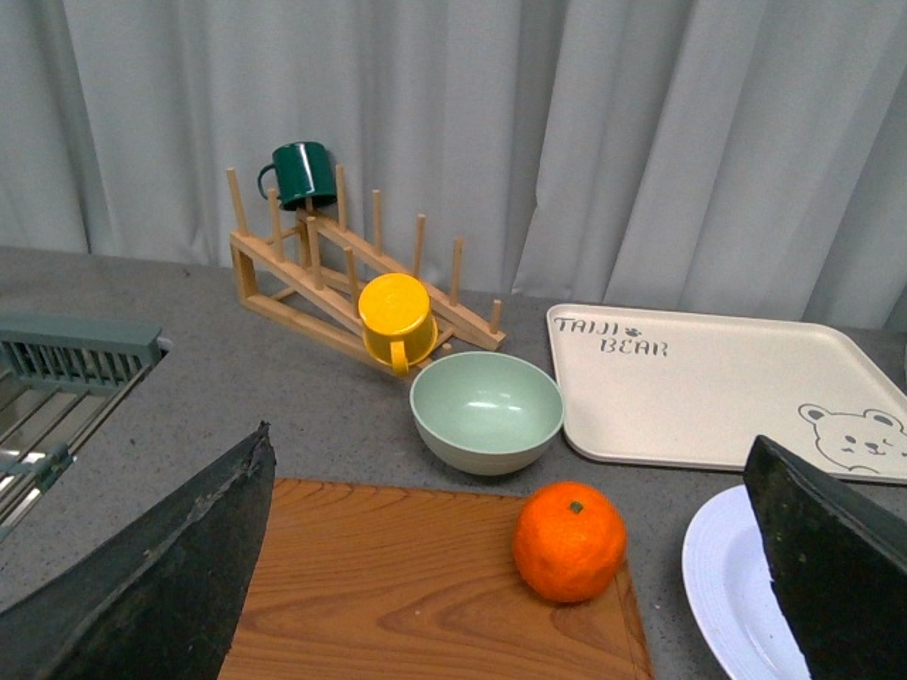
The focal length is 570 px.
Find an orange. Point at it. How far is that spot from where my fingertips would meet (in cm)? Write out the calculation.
Where the fingertips would meet: at (502, 467), depth ≈ 10.2 cm
Orange: at (567, 541), depth ≈ 35.9 cm
Ahead = object depth - fingertip depth = 35.9 - 10.2 = 25.7 cm
Right of the fingertips ≈ 6.4 cm
Down from the fingertips ≈ 10.2 cm
Total distance = sqrt(ahead^2 + right^2 + down^2) = sqrt(25.7^2 + 6.4^2 + 10.2^2) = 28.4 cm
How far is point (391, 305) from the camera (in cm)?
53.5
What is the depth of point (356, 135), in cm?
68.9
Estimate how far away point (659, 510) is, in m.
0.479
